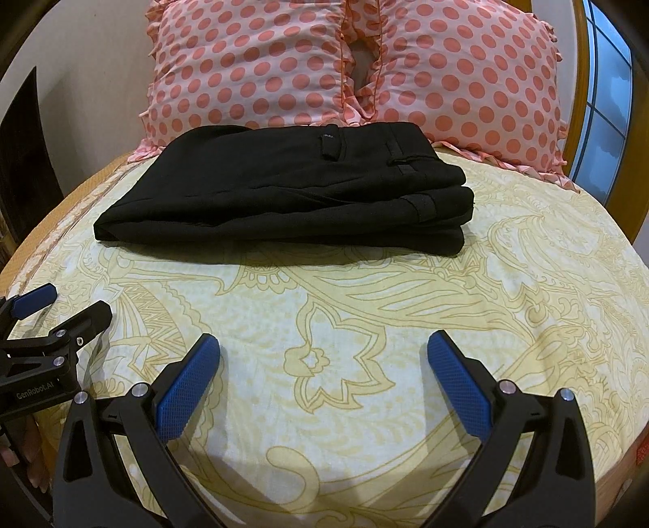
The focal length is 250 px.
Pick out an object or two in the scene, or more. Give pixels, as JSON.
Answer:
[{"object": "wooden headboard", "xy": [523, 4]}]

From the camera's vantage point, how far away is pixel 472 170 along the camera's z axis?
0.917ft

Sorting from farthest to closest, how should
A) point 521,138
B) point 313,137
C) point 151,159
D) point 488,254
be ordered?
point 151,159, point 521,138, point 313,137, point 488,254

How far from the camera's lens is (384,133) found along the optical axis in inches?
9.82

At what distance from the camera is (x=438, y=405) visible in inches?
3.45

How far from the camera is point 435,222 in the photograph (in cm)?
14.3

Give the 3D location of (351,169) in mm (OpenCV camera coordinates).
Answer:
(22, -76, 191)

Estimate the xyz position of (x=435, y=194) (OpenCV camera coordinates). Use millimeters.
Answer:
(69, -44, 141)

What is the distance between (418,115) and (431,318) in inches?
13.29

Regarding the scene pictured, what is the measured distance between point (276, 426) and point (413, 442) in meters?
0.056

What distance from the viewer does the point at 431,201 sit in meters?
0.139

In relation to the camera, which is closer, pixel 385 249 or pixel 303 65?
pixel 385 249

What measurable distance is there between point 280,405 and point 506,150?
0.456 m

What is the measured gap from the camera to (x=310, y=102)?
1.113 ft

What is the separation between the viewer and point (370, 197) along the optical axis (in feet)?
0.497

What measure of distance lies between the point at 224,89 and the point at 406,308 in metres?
0.431

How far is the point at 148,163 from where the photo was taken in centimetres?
34.6

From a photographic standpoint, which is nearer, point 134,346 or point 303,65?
point 134,346
